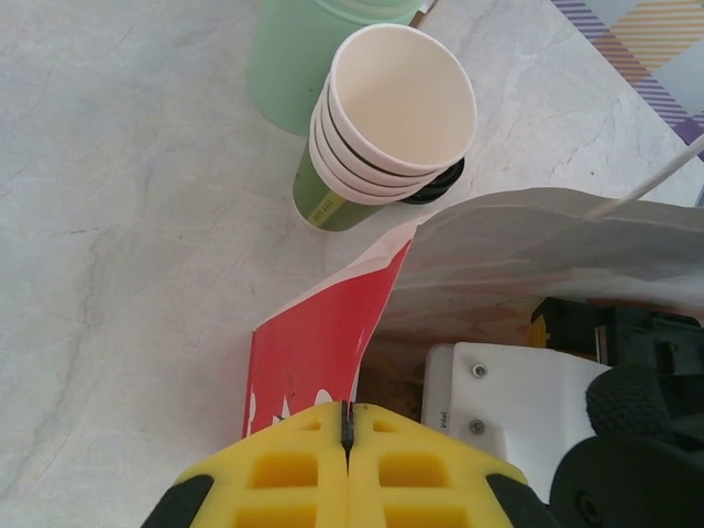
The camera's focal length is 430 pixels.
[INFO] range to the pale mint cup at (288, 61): 30.7 centimetres.
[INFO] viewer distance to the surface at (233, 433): 30.8 centimetres.
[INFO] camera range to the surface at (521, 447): 15.2 centimetres.
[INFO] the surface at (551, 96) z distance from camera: 50.7 centimetres.
